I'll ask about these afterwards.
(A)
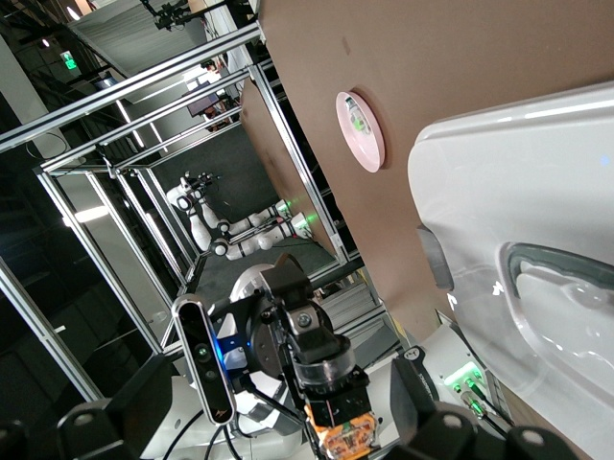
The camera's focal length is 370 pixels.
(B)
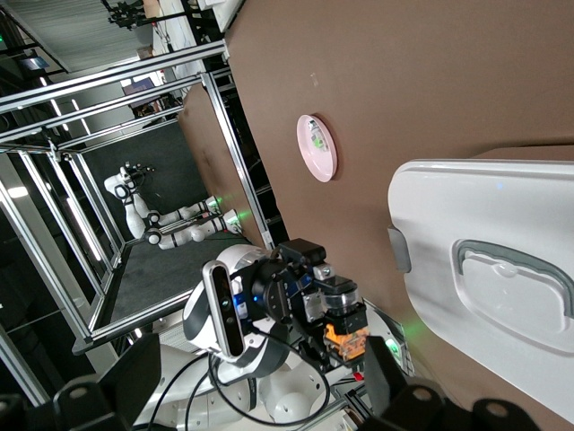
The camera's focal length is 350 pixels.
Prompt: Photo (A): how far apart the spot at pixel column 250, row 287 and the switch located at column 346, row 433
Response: 13.9 cm

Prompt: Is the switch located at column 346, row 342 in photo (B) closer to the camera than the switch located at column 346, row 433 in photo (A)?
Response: nope

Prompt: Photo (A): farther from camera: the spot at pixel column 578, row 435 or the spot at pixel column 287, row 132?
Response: the spot at pixel column 287, row 132

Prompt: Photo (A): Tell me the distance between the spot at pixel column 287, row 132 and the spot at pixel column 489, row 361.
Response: 187.1 cm

